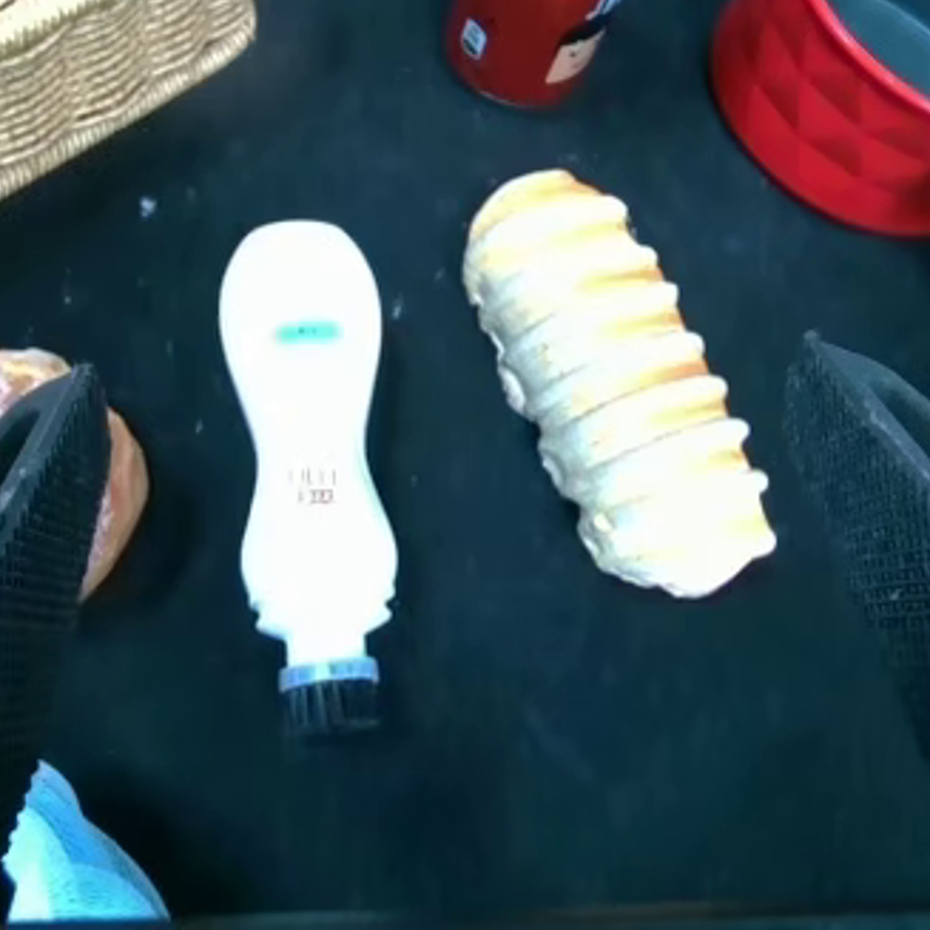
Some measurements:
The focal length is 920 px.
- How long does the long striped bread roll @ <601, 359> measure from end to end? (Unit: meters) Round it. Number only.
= 0.14
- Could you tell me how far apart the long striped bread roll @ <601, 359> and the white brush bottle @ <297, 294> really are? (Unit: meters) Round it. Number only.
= 0.09
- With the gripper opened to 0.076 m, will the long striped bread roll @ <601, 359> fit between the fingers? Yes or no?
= Yes
